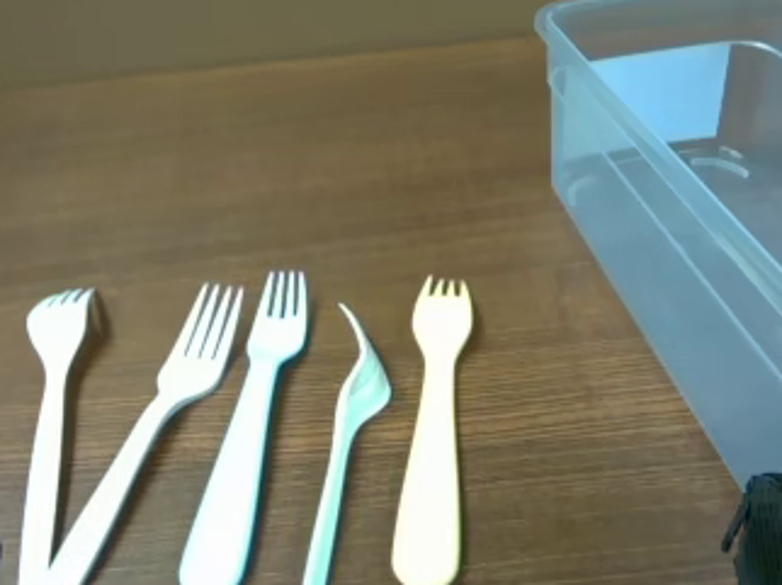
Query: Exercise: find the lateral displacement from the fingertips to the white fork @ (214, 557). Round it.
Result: Left: 5 centimetres
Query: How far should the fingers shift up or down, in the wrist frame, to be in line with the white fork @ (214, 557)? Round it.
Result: Down: 14 centimetres
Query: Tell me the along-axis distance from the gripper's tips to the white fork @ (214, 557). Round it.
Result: 12 centimetres
